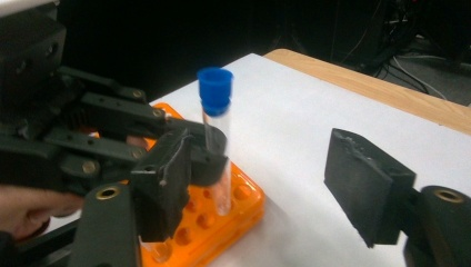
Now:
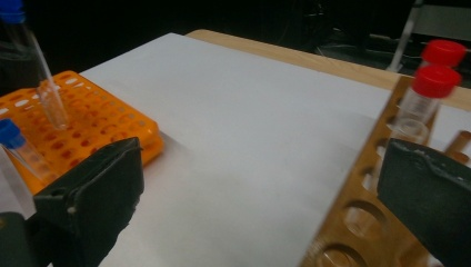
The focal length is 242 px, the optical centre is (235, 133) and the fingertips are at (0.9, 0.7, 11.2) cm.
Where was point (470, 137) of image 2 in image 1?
out of view
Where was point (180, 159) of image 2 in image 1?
[277, 225]
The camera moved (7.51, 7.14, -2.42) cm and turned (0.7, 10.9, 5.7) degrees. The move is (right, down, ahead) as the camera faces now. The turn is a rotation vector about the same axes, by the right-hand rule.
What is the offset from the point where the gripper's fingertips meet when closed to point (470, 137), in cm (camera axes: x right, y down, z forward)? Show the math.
Same point in image 1: out of view, so can't triangulate
Estimated depth ≈ 18.1 cm
Right of the camera = (x − centre x) × depth ÷ focal length = (470 − 235) × 18.1 ÷ 242 = 17.6 cm
Down from the camera = (y − centre y) × depth ÷ focal length = (137 − 133) × 18.1 ÷ 242 = 0.3 cm
From the fingertips = (right, down, depth) − fingertips = (17.6, 0.3, 18.1) − (0.9, 0.7, 11.2) = (16.7, -0.4, 6.9) cm
Between the fingers? no
